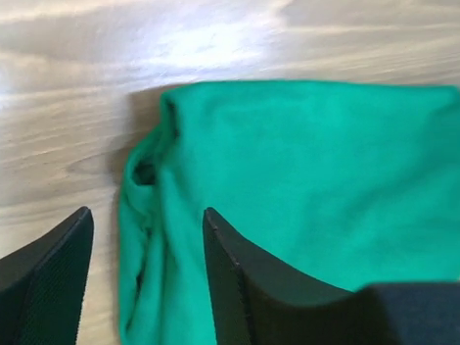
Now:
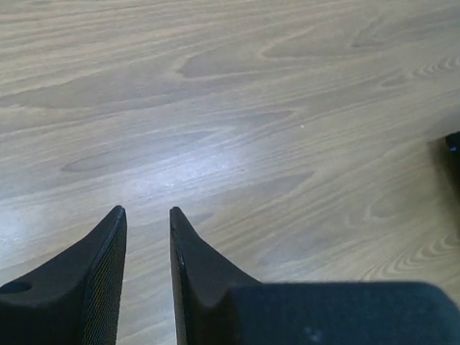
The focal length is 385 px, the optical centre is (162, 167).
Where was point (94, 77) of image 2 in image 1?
[139, 8]
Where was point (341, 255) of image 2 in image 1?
hidden
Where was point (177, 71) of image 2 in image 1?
[280, 11]
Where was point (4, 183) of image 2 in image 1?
out of view
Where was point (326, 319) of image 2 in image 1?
on the gripper
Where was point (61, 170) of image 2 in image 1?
[65, 170]
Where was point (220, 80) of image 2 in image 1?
[341, 37]
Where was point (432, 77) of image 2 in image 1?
out of view
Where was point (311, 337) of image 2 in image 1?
on the gripper
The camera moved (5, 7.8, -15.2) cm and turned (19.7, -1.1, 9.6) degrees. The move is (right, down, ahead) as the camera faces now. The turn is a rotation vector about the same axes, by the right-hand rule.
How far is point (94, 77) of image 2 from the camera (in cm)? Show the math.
Match in image 1: (139, 8)
Lens distortion: small
Corrected for the turn = (139, 8) rotated by (-19.7, 1.1, -9.6) degrees = (134, 153)
Parallax in y = 153 - 77 = 76 px
Pixels from centre = 153 - 167 = -14 px
Depth = (focal length × move down - pixels from centre × move ahead) / parallax = (385 × 7.8 - (-14) × (-15.2)) / 76 = (3003 - 212.8) / 76 = 2790.2 / 76 = 36.7 cm
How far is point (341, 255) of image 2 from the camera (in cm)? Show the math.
Match in image 1: hidden, so can't triangulate
Depth by eye ≈ 42.2 cm
